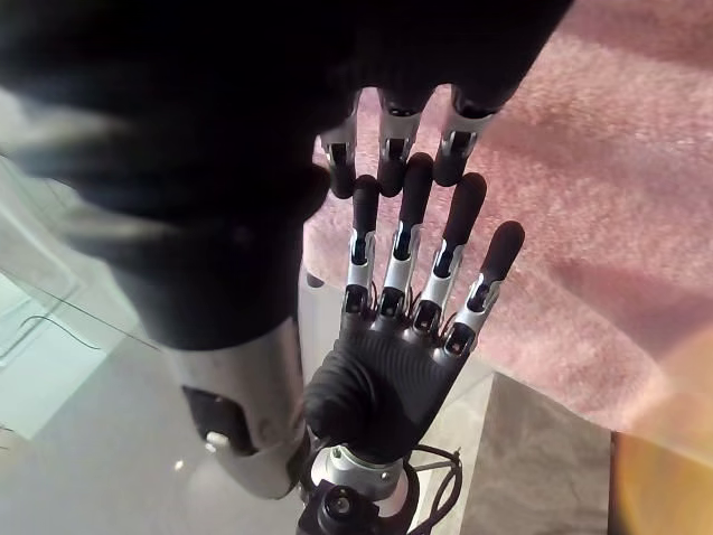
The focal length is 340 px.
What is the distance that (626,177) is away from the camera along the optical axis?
0.192 metres

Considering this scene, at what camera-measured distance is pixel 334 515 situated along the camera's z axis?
0.704ft

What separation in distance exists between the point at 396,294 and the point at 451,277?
0.107 feet

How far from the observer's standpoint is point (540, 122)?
0.189m

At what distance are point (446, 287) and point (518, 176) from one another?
0.086 meters

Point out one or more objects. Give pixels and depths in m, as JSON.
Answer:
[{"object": "towel", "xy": [603, 280], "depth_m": 0.230}]

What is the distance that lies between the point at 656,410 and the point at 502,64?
27.4 centimetres

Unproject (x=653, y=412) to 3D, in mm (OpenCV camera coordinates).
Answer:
(204, 100, 231)

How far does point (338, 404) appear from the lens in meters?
0.196

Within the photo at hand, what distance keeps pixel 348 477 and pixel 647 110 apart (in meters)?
0.269

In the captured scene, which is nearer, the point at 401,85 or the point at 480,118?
the point at 401,85

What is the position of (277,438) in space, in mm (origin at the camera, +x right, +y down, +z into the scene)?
(-19, 42, 80)

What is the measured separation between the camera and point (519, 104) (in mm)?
187

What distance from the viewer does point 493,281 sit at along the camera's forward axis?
0.178 meters

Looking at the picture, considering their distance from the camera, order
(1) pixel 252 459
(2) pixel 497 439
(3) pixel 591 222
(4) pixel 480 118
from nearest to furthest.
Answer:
(1) pixel 252 459, (4) pixel 480 118, (3) pixel 591 222, (2) pixel 497 439

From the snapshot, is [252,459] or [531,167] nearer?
[252,459]

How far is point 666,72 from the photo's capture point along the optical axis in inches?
6.12

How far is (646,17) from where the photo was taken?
0.480ft
